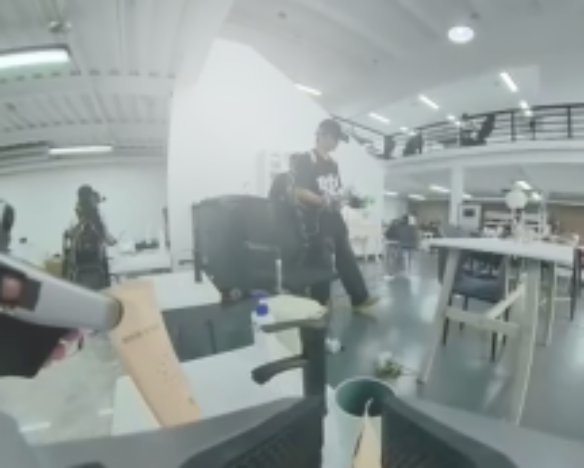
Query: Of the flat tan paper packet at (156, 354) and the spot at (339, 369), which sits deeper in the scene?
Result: The spot at (339, 369) is farther.
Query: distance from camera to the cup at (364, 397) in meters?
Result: It's roughly 0.27 m from the lens.
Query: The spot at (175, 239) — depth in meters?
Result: Approximately 2.76 m.
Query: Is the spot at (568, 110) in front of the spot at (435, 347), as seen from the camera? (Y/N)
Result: N
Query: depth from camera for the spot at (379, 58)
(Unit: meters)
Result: Looks like 5.89 m.
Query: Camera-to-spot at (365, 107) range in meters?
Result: Close to 7.17 m.
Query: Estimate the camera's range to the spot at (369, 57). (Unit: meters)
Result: The spot at (369, 57) sits about 5.93 m away.
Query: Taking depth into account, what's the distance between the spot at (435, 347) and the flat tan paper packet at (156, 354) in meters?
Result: It's about 1.16 m.
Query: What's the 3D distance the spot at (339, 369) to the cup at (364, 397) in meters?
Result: ~1.10 m
